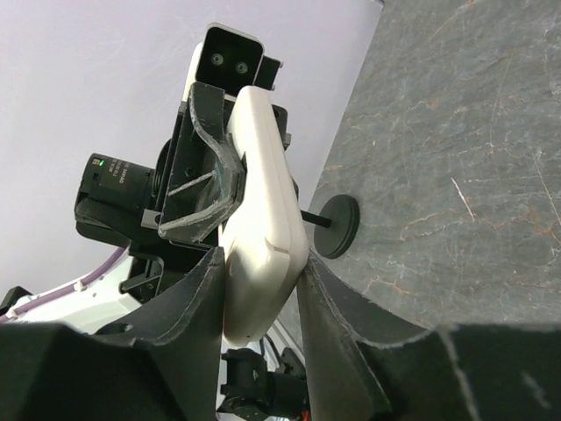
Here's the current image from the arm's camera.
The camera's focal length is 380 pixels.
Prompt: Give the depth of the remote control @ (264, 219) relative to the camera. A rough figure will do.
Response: 122 millimetres.

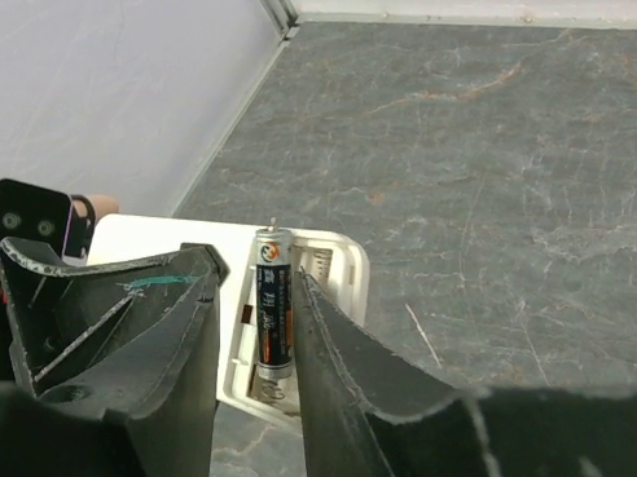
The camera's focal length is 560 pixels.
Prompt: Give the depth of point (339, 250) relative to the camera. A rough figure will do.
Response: 152 millimetres.

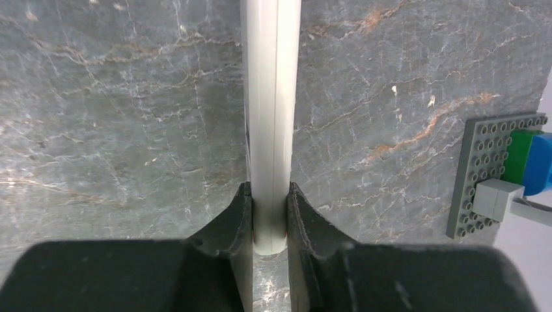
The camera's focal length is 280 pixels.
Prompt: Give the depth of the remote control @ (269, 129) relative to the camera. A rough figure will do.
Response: 98 millimetres.

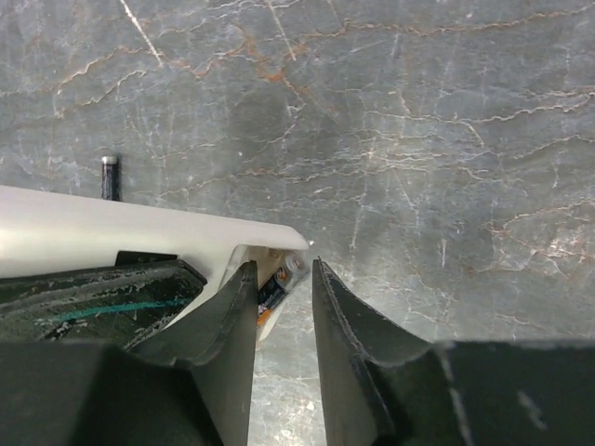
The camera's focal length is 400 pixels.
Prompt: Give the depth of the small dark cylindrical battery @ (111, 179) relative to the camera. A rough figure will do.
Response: 264 millimetres.

